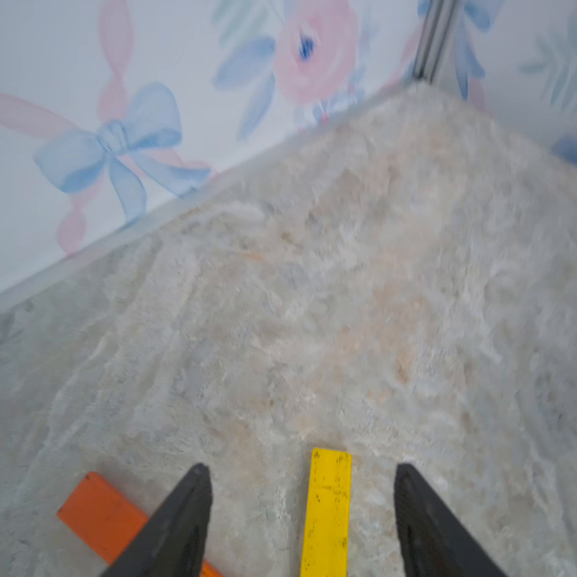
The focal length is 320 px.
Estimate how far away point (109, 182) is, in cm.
34.3
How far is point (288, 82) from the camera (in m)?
0.416
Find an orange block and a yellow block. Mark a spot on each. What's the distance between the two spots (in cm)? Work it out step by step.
Orange block: at (98, 515), depth ≈ 21.8 cm
Yellow block: at (326, 509), depth ≈ 22.2 cm
Gap in the image plane ≈ 15.4 cm
Depth gap = 22.2 − 21.8 = 0.4 cm
Straight-line distance = √(gap in the image plane² + depth gap²) = √(15.4² + 0.4²) = 15.4 cm
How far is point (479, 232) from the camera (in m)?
0.363
